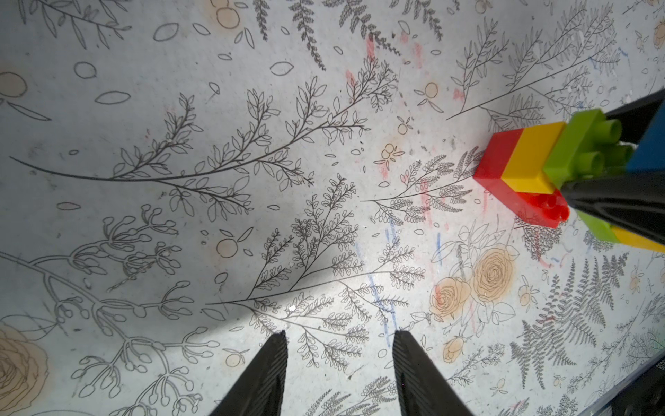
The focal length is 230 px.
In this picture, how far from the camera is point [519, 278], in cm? 17.8 cm
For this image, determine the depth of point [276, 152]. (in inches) 4.4 in
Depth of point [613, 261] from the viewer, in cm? 21.6 cm
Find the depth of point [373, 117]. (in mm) 125 mm
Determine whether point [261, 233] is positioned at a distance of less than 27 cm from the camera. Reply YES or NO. YES
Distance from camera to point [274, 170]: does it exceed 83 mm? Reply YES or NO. YES
